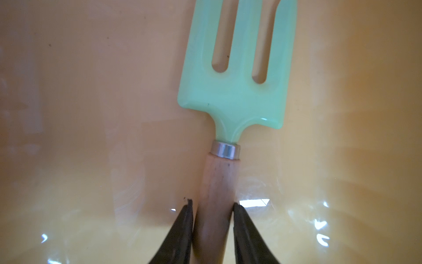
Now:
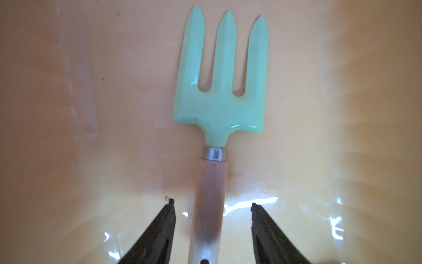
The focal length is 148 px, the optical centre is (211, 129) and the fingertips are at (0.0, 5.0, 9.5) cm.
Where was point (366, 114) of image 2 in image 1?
[357, 101]
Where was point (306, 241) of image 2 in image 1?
[287, 247]
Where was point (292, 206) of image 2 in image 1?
[281, 209]
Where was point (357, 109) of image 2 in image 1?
[349, 95]
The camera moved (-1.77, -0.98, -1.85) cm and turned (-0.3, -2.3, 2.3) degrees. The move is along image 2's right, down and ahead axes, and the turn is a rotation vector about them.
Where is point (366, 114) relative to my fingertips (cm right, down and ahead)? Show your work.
Match in image 1: (357, 101)
Lens distortion: small
Corrected for the turn = (357, 101) rotated by (0.3, 2.3, -2.3) degrees = (368, 93)
Shift in y = 93 - 114 = -21 px
Pixels from centre = 93 - 129 = -36 px
Depth = (focal length · move down - pixels from centre · move ahead) / shift = (148 · (-0.98) - (-36) · (-1.85)) / (-21) = (-145.04 - 66.6) / (-21) = -211.64 / (-21) = 10.1 cm
Right of the camera = (x - centre x) · depth / focal length = (366 - 211) · 10.1 / 148 = 10.6 cm
Down from the camera = (y - centre y) · depth / focal length = (114 - 129) · 10.1 / 148 = -1.0 cm
Offset = (right, down, depth) - fingertips = (10.6, -1.0, 10.1) - (0.0, 5.0, 9.5) = (10.6, -6.0, 0.6) cm
Would closing now pinch that exact spot? no
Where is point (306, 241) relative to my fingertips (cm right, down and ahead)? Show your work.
Match in image 1: (287, 247)
Lens distortion: small
Corrected for the turn = (287, 247) rotated by (0.3, 2.3, -2.3) degrees = (299, 245)
Shift in x = 299 - 306 = -7 px, too small to triangulate
Depth by eye ≈ 12.6 cm
Right of the camera ≈ 8.1 cm
Down from the camera ≈ 8.9 cm
Offset = (right, down, depth) - fingertips = (8.1, 8.9, 12.6) - (0.0, 5.0, 9.5) = (8.1, 3.9, 3.1) cm
Would closing now pinch that exact spot? no
